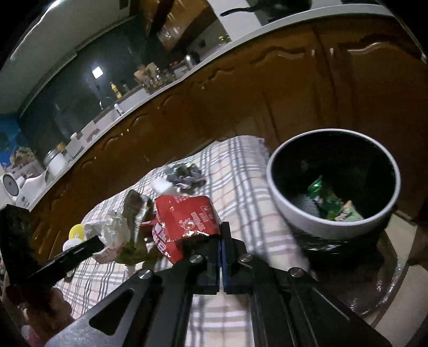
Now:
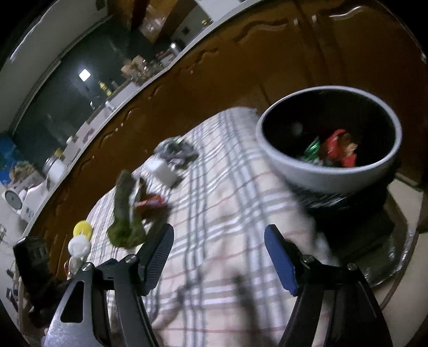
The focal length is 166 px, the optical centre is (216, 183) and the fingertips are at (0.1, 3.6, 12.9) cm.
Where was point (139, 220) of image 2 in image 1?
[142, 239]
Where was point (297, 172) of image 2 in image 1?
[300, 219]
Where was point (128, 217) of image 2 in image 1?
[133, 236]
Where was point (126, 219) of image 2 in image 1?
[131, 238]
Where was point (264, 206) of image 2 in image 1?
[267, 246]
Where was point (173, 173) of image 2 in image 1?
[179, 195]
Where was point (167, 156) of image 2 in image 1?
[175, 179]
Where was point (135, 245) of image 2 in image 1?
[136, 262]
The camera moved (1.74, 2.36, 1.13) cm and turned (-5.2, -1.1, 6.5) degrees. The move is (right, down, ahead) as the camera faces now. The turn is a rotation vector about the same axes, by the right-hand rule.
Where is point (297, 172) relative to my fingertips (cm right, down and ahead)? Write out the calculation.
In image 1: (300, 219)
Lens distortion: too large to triangulate
Depth by eye ~ 13.8 cm
Right of the camera ~ 7.4 cm
Down from the camera ~ -1.0 cm
Offset = (right, down, depth) - fingertips = (7.4, -1.0, 13.8) - (0.1, 3.6, 12.9) = (7.3, -4.6, 0.9) cm
Would the fingertips close on that exact spot? no
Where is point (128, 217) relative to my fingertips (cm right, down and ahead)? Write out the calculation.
In image 1: (133, 236)
Lens distortion: large, but it has little effect on this depth
Without the rotation = (133, 236) rotated by (5.2, 1.1, -6.5) degrees = (145, 228)
Parallax in x = 145 - 128 = 17 px
Pixels from centre = 145 - 216 = -71 px
Depth = (focal length * move right - pixels from centre * move ahead) / parallax = (166 * 1.74 - (-71) * 1.13) / 17 = (288.84 - (-80.23)) / 17 = 369.07 / 17 = 21.7 cm
Right of the camera ~ -13.1 cm
Down from the camera ~ 5.1 cm
Offset = (right, down, depth) - fingertips = (-13.1, 5.1, 21.7) - (0.1, 3.6, 12.9) = (-13.2, 1.5, 8.8) cm
Would the fingertips close on that exact spot? no
